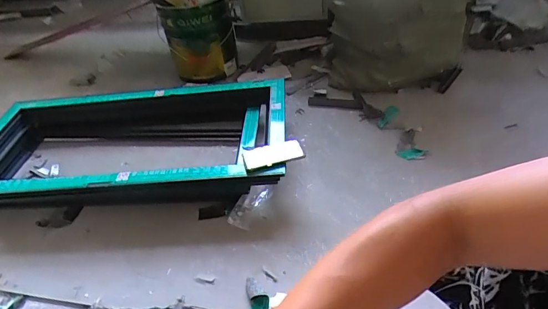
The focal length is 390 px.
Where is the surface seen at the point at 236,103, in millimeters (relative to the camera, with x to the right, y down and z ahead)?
(-132, -177, 1343)

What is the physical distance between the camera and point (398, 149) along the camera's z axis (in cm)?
118.0

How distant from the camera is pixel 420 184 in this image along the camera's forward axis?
1.09 metres

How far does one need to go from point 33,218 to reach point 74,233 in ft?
0.44

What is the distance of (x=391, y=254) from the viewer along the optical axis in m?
0.31

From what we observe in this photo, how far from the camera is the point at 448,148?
115.2cm

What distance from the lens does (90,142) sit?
1404mm

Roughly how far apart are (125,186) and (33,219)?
317 mm

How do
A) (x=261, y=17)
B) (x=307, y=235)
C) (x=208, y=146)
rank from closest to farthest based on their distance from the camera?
(x=307, y=235), (x=208, y=146), (x=261, y=17)

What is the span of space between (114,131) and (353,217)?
3.026 ft

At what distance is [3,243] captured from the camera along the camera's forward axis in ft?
3.51

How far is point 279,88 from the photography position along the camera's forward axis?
124.8 centimetres

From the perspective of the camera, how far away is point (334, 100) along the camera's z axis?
1385 mm

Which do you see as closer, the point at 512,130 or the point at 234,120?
the point at 512,130

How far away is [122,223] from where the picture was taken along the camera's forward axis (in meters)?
1.11

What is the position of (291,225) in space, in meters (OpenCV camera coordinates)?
(0.046, 0.188, 1.025)

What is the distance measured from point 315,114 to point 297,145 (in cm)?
35.1

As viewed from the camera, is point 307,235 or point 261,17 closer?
point 307,235

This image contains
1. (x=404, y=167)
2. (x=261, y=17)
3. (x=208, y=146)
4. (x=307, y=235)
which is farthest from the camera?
(x=261, y=17)

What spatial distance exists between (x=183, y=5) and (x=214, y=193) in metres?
0.89

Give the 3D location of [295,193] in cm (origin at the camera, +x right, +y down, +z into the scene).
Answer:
(6.2, 11.3, 111.5)

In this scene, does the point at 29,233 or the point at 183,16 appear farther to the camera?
the point at 183,16

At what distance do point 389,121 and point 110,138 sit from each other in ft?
3.23
